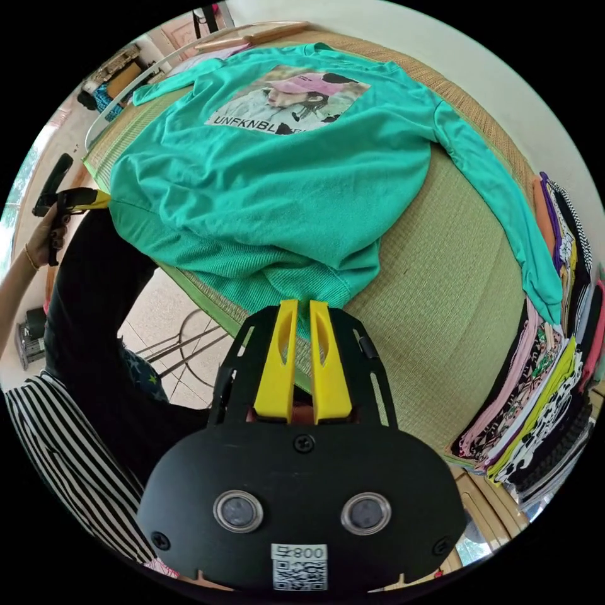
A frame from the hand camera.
camera-nearest of the shirt at <283, 177> and the mat at <441, 283>:
the shirt
camera-to-spot at <333, 188> distance:
7.8 inches
estimated depth of the spot at <364, 288>:
9.1 inches
straight-line distance the mat at <441, 283> to the shirt at <283, 177>:
11.1 inches
camera depth of the spot at <220, 240>:
8.0 inches
the spot at <366, 254> distance from lens:
8.2 inches
